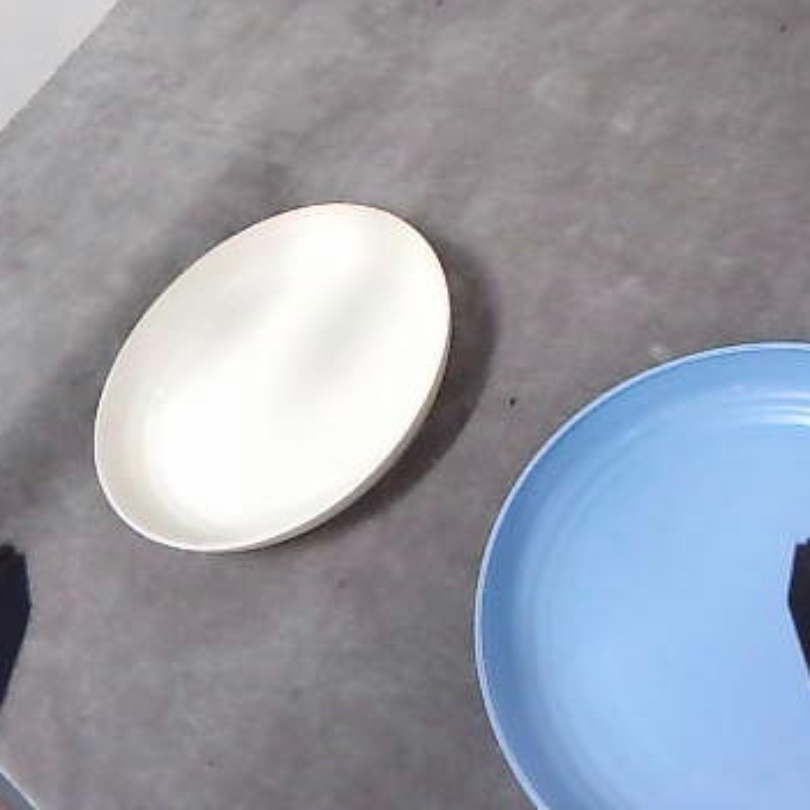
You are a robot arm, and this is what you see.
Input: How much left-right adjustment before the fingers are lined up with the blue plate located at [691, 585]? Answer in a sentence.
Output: In the left-right direction, the blue plate located at [691, 585] is displaced from the claw by 10.1 cm right.
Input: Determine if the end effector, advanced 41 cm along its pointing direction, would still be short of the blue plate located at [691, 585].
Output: no
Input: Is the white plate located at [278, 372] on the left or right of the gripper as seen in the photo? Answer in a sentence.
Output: With the gripper as reference, the white plate located at [278, 372] sits to the left.
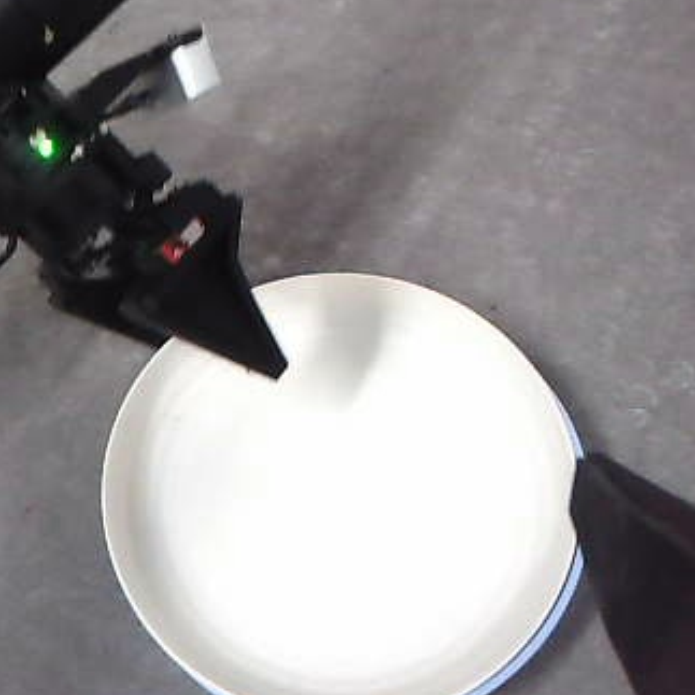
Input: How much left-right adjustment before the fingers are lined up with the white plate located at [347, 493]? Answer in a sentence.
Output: In the left-right direction, the white plate located at [347, 493] is displaced from the claw by 5.9 cm right.
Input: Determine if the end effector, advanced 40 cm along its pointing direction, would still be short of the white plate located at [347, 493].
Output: no
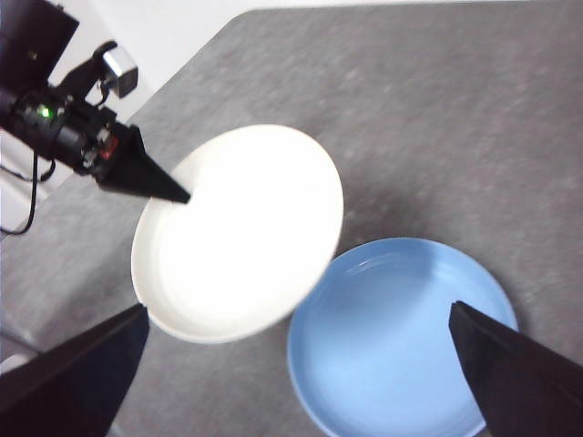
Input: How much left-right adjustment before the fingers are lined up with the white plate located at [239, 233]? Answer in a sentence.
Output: In the left-right direction, the white plate located at [239, 233] is displaced from the claw by 5.4 cm left.
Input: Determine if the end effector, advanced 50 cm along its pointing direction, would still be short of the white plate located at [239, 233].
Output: no
